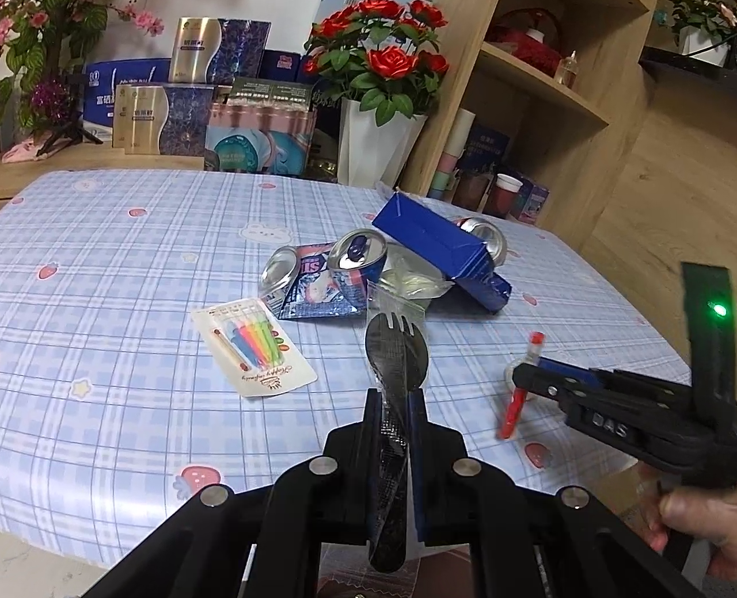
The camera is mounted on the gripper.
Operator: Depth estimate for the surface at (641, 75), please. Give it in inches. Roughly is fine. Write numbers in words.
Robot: Twenty-two inches.
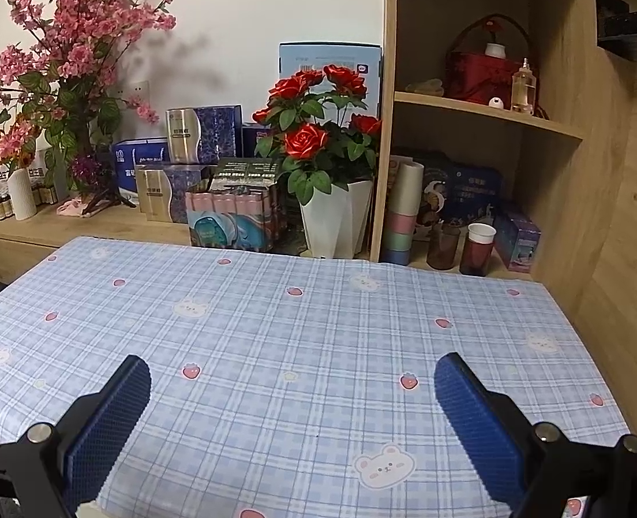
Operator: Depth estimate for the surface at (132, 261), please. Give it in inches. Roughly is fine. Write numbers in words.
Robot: Twenty-eight inches.
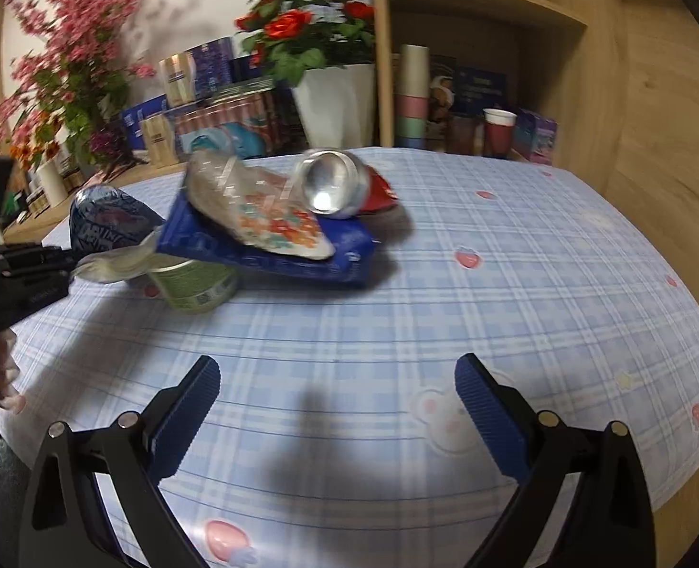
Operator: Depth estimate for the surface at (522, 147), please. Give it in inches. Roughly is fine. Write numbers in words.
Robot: Twenty-three inches.
